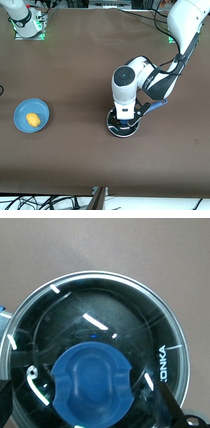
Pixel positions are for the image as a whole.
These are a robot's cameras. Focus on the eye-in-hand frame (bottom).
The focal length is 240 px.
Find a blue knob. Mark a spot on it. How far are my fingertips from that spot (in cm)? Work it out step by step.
Where the fingertips would meet: at (83, 385), depth ≈ 16.4 cm
Blue knob: at (91, 383), depth ≈ 17.0 cm
Forward = object depth − fingertip depth = 17.0 − 16.4 = 0.6 cm
Right of the fingertips ≈ 0.5 cm
Down from the fingertips ≈ 0.1 cm
Straight-line distance = √(forward² + right² + down²) = √(0.6² + 0.5² + 0.1²) = 0.8 cm
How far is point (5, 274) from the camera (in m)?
0.30
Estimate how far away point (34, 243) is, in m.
0.30
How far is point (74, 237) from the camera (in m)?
0.30
